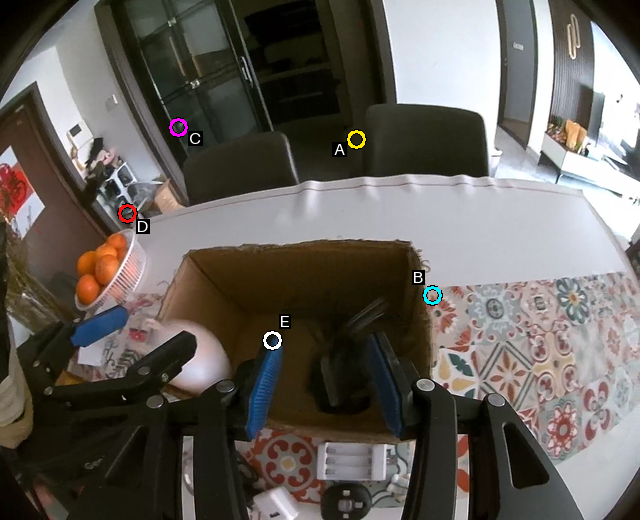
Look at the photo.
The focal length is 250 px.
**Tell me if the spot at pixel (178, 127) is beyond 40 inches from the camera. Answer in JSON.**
{"estimate": true}

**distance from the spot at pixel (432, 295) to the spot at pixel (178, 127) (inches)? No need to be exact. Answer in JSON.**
{"estimate_in": 70}

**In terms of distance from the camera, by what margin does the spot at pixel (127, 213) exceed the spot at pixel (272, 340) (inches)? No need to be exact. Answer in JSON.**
{"estimate_in": 51}

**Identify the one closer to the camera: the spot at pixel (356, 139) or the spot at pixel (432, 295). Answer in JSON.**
{"estimate": "spot at pixel (432, 295)"}

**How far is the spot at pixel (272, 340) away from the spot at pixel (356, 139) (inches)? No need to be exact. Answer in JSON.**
{"estimate_in": 63}

